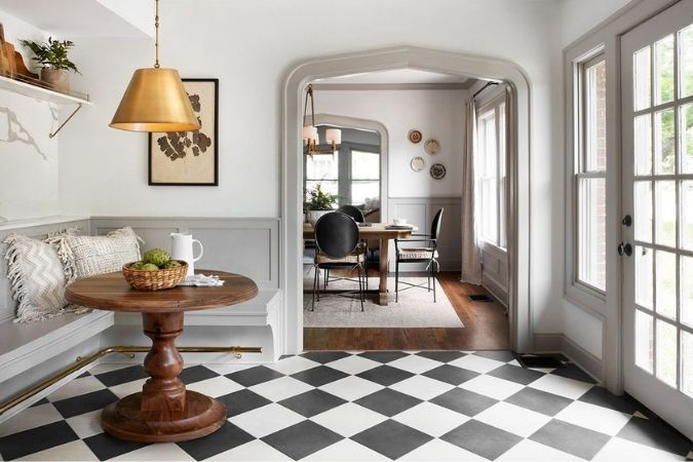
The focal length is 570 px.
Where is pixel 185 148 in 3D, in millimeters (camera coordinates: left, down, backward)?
(1230, -630, -4383)

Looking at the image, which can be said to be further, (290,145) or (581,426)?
(290,145)

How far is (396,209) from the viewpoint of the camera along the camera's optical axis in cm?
857

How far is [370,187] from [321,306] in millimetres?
5624

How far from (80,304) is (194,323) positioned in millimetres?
1342

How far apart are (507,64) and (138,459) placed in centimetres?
359

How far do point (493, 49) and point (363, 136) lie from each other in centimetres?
749

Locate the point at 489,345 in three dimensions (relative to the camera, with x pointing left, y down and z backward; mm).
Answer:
(-1144, 918, -4605)

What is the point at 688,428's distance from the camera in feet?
9.16

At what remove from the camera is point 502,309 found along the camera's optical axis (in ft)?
19.7

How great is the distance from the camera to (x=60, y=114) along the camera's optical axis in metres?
4.39

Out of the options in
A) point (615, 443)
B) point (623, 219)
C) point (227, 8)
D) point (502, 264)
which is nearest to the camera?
point (615, 443)

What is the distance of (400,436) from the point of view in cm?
291

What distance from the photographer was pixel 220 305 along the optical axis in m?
2.66

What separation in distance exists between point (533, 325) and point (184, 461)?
282cm

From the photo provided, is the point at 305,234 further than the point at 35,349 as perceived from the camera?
Yes

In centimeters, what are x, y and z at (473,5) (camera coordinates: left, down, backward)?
(-96, -169, -432)

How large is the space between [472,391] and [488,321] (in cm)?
195

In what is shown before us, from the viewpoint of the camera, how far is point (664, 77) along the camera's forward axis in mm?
3000

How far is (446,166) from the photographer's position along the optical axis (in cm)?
853

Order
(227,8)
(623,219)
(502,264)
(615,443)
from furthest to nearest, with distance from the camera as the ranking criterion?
(502,264) > (227,8) > (623,219) > (615,443)

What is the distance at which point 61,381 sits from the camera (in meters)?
3.61

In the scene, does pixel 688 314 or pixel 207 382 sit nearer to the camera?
pixel 688 314
